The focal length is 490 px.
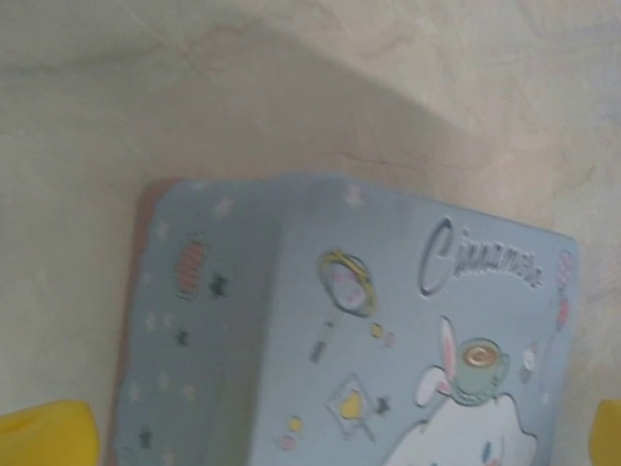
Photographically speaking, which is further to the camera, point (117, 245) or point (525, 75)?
point (525, 75)

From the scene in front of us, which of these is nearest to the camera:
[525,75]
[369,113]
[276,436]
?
[276,436]

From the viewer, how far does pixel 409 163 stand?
0.25 metres

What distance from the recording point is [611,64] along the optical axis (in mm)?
437

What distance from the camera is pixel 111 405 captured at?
0.517 feet

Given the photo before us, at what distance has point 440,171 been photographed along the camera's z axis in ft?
0.88

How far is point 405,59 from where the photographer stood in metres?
0.24

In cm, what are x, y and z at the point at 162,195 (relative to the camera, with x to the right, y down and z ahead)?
(-4.6, -1.2, 15.6)

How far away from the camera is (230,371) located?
10.8cm

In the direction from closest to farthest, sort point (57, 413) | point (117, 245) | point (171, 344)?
point (57, 413), point (171, 344), point (117, 245)

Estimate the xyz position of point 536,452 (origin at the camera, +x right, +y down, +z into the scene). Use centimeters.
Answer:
(9.5, 9.2, 19.9)

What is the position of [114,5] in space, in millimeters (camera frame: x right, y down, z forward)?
(-58, -67, 149)

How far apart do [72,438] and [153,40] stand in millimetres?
119

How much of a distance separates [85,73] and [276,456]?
117 millimetres

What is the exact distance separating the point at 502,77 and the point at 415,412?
24.2 centimetres

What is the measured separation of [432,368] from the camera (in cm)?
14.2

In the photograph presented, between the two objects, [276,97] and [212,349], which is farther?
[276,97]

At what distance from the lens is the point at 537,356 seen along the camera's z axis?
0.629 ft

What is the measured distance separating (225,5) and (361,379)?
13.3 centimetres

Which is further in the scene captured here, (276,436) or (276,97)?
(276,97)

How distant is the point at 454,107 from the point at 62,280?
8.45 inches

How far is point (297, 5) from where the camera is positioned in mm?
193

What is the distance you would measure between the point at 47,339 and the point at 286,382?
0.08 m
